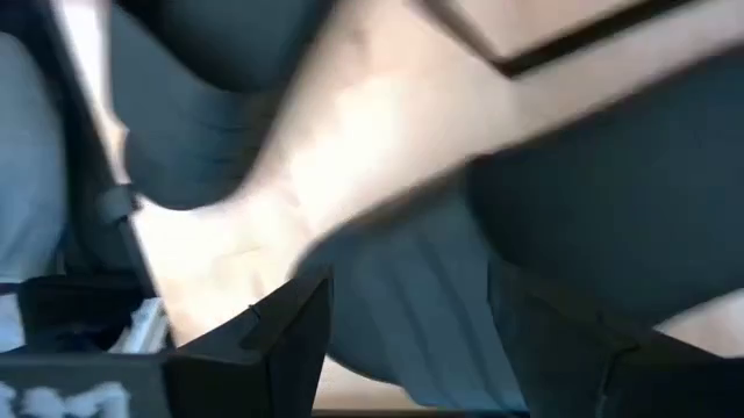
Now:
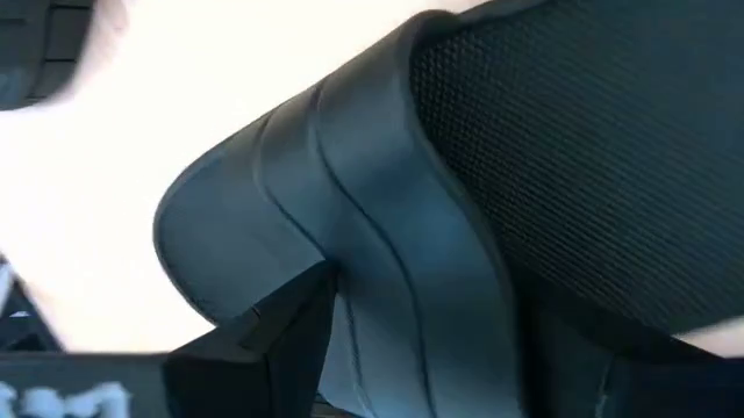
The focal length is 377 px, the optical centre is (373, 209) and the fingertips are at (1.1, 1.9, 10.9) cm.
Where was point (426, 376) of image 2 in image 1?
[484, 367]
